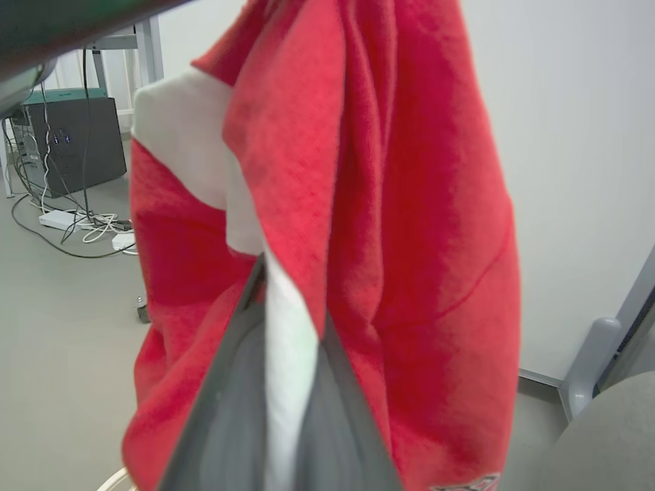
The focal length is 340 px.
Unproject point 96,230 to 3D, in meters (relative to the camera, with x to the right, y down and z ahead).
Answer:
(-0.946, -0.062, 1.253)

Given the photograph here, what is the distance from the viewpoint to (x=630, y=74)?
485 mm

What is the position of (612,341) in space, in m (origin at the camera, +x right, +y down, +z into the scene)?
(0.499, 0.170, 0.635)

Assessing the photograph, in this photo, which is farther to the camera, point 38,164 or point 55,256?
point 38,164

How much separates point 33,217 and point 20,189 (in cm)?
40.0

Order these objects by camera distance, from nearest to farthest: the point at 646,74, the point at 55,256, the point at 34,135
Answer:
the point at 646,74
the point at 55,256
the point at 34,135

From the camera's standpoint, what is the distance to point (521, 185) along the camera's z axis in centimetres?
58.7

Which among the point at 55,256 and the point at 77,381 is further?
the point at 55,256

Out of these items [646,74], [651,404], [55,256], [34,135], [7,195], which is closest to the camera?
[651,404]

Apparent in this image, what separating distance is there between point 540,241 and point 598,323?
18.2 centimetres

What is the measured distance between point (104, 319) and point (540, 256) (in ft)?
3.27

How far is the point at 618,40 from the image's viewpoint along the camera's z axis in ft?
1.56

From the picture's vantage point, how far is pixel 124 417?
1.936 feet

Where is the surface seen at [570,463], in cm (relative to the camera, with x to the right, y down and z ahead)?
(28.7, 25.9, 42.0)

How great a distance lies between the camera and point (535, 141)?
1.822 ft

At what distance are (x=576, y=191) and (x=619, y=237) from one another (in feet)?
0.33

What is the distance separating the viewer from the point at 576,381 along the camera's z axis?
685 mm

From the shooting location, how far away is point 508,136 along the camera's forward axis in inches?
22.18

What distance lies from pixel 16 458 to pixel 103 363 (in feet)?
0.75

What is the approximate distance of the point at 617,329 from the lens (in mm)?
623

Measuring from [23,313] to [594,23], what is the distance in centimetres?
132.7

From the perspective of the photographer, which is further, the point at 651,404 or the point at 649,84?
the point at 649,84

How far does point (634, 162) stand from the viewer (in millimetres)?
525
